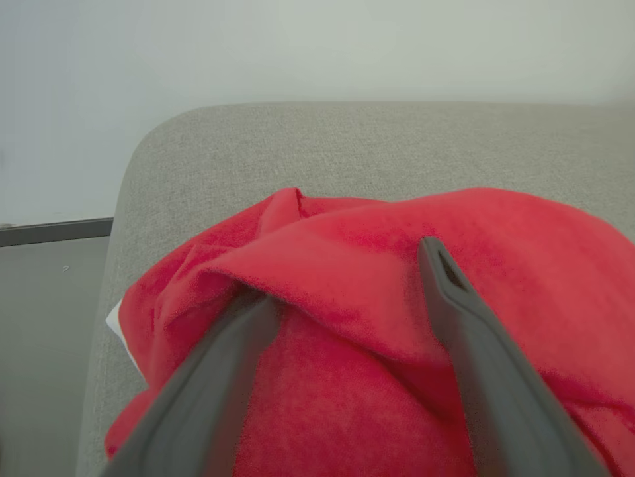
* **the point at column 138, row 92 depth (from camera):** 39.8 centimeters.
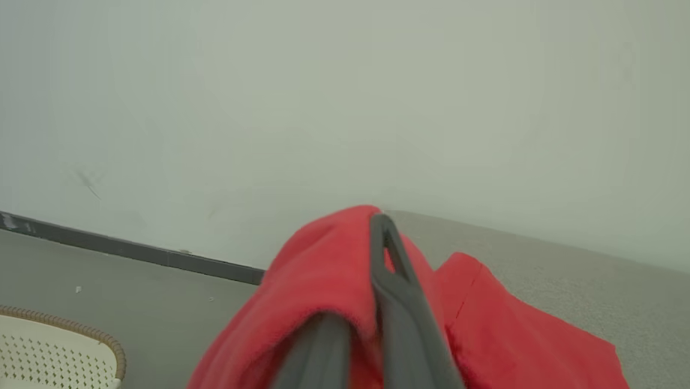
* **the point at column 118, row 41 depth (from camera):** 56.9 centimeters.
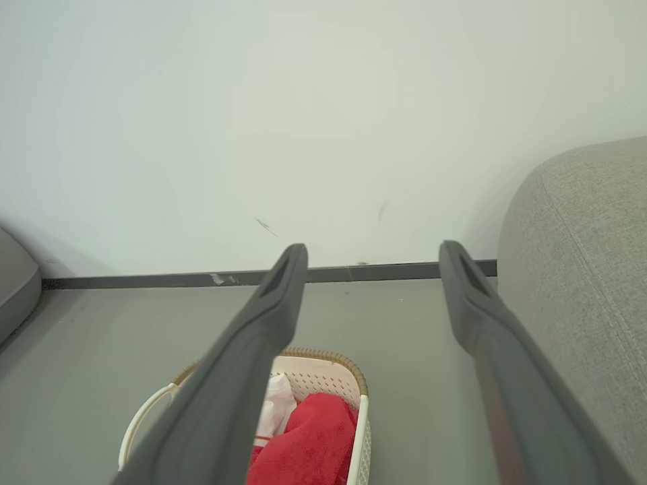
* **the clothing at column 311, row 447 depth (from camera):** 42.0 centimeters.
